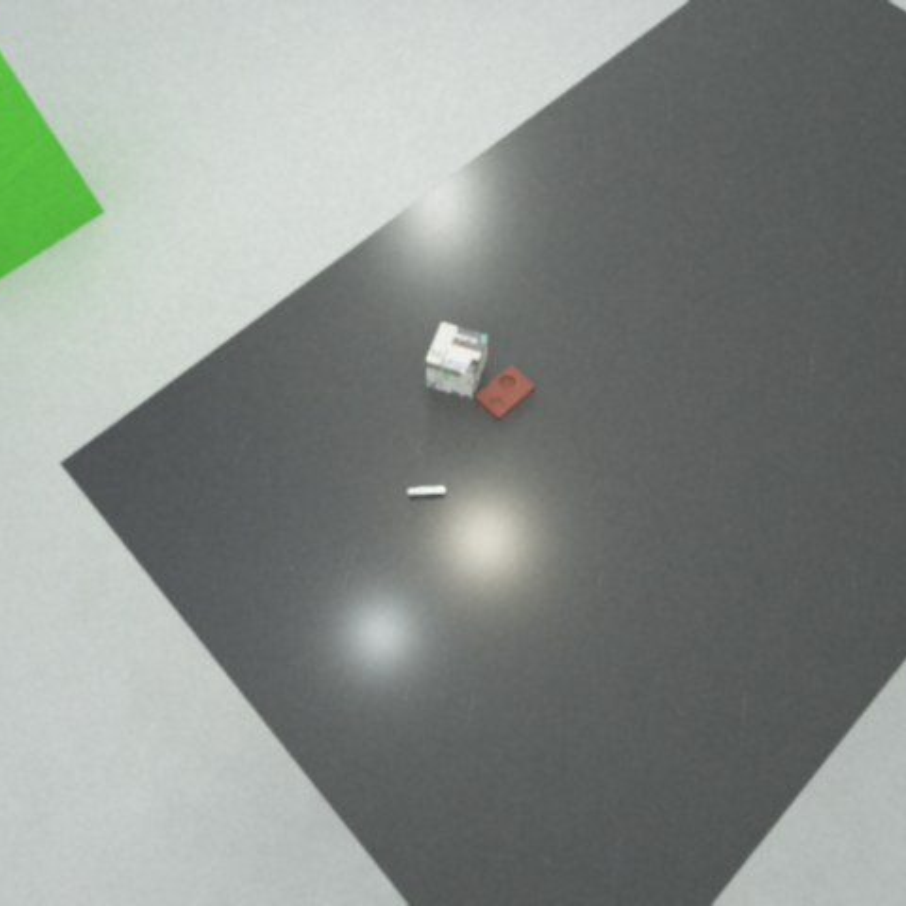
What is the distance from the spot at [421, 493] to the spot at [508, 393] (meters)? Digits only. 0.229
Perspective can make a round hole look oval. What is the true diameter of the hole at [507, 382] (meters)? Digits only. 0.028
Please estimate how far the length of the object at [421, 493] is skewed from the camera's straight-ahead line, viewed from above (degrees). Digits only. 88
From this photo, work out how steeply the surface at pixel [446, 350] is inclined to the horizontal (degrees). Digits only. 0
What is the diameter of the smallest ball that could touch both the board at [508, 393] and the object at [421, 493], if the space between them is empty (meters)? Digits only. 0.153
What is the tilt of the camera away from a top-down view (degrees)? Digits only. 23
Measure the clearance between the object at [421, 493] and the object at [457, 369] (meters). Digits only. 0.172
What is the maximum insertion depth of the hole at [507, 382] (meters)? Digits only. 0.008
